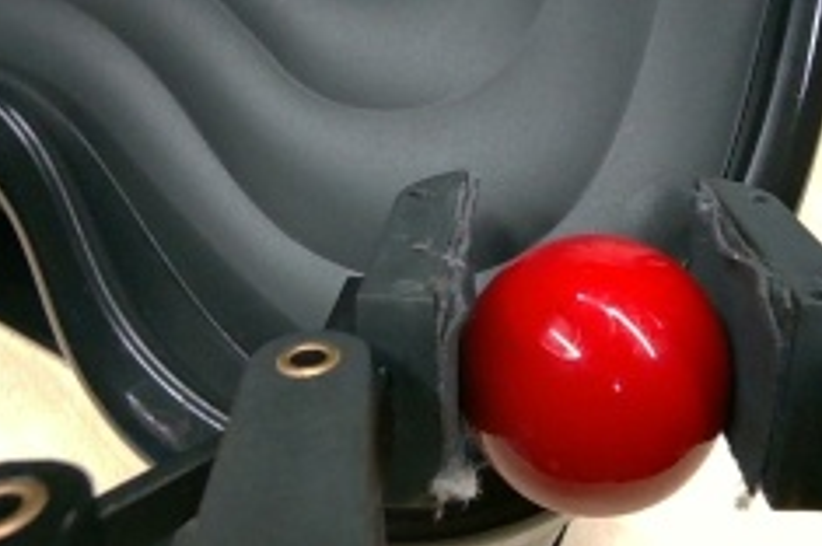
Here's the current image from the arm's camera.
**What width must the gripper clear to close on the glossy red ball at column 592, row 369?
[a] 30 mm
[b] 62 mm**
[a] 30 mm

